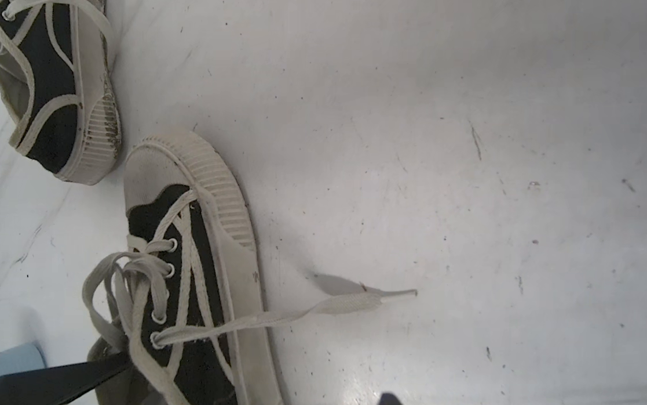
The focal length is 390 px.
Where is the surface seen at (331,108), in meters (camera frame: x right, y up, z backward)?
(0.002, 0.049, -0.219)

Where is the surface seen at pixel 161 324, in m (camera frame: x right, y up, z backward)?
(-0.092, -0.064, -0.211)

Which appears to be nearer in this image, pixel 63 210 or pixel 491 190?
pixel 491 190

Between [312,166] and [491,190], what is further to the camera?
[312,166]

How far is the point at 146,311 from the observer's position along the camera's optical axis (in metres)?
0.209

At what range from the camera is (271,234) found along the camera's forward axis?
0.245 meters

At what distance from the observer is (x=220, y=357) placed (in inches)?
8.47

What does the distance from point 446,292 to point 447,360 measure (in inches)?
1.16

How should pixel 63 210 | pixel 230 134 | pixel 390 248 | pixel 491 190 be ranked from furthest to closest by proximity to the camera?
pixel 63 210
pixel 230 134
pixel 390 248
pixel 491 190

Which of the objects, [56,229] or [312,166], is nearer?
[312,166]

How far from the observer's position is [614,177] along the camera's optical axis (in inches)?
6.21

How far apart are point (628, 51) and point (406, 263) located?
0.372 feet

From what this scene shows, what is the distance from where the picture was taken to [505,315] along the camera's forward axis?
17.8 centimetres

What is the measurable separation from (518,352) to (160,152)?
0.219 meters

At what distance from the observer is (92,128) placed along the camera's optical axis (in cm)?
31.2

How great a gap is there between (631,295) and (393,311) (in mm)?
91

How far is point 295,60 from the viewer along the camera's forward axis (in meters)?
0.231

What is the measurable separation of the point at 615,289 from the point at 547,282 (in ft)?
0.067

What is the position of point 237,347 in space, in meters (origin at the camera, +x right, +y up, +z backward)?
(-0.049, -0.075, -0.213)

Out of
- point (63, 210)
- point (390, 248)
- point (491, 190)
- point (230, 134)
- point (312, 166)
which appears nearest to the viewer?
point (491, 190)

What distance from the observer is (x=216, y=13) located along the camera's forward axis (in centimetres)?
26.5

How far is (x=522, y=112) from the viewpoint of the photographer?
172mm

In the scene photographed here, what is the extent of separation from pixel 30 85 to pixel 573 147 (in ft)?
1.166
